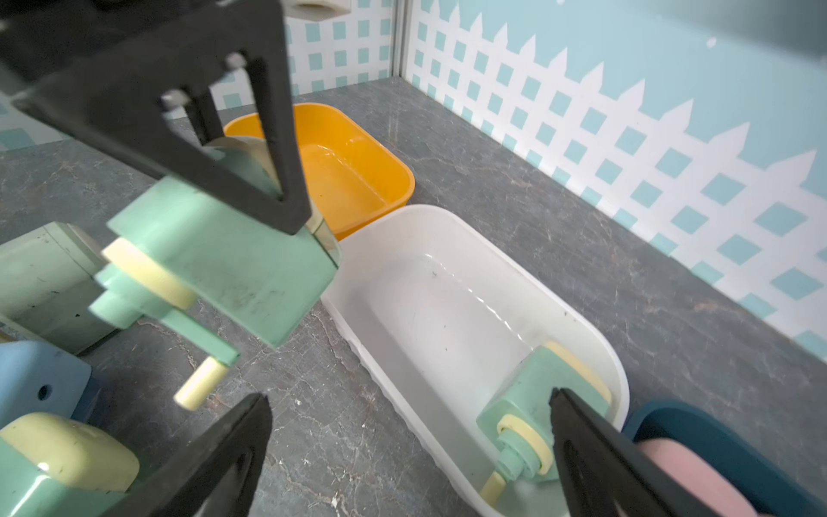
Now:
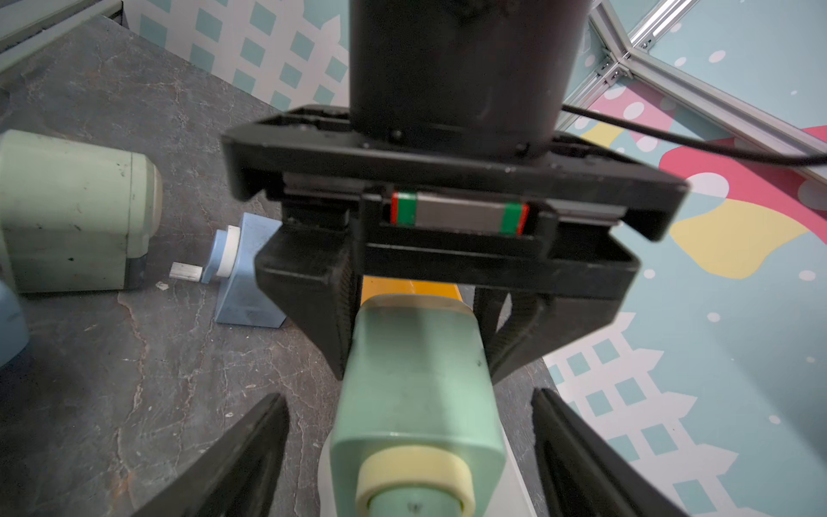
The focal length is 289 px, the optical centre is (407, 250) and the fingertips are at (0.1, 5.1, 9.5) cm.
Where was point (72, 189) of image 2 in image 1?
[23, 271]
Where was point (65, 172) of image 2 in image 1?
[9, 264]
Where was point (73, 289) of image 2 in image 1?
[104, 334]
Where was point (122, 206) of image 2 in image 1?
[66, 260]
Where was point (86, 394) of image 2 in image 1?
[160, 377]
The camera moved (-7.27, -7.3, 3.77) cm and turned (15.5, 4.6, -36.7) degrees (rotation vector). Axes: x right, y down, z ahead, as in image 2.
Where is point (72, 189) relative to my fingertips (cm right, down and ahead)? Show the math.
In image 1: (23, 271)
Lens distortion: small
Without the rotation = (23, 271) rotated by (-15.5, -4.6, 36.7) degrees = (25, 93)
Shift in y = 93 - 189 = -96 px
Pixels from centre = 93 - 250 = -157 px
Depth = (focal length * move down - pixels from centre * move ahead) / shift = (289 * (-7.3) - (-157) * 3.77) / (-96) = (-2109.7 - (-591.89)) / (-96) = -1517.81 / (-96) = 15.8 cm
Right of the camera: about -18.4 cm
Down from the camera: about -3.1 cm
Offset = (right, down, depth) - fingertips = (-18.4, -3.1, 15.8) - (0.1, 5.1, 9.5) = (-18.5, -8.2, 6.3) cm
Between the fingers? no
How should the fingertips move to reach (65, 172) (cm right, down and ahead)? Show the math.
In image 1: (9, 264)
Lens distortion: small
Without the rotation = (9, 264) rotated by (-15.5, -4.6, 36.7) degrees = (20, 80)
Shift in y = 80 - 172 = -92 px
Pixels from centre = 80 - 250 = -170 px
Depth = (focal length * move down - pixels from centre * move ahead) / shift = (289 * (-7.3) - (-170) * 3.77) / (-92) = (-2109.7 - (-640.9)) / (-92) = -1468.8 / (-92) = 16.0 cm
Right of the camera: about -19.0 cm
Down from the camera: about -4.0 cm
Offset = (right, down, depth) - fingertips = (-19.0, -4.0, 16.0) - (0.1, 5.1, 9.5) = (-19.1, -9.1, 6.5) cm
Between the fingers? no
